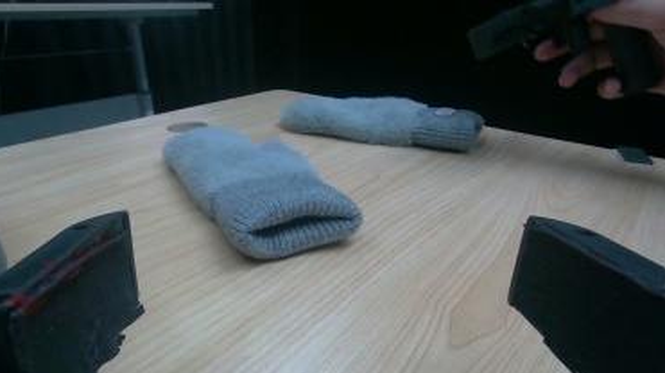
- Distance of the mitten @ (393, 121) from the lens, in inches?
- 16.1 in
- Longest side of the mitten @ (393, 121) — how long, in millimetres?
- 211 mm
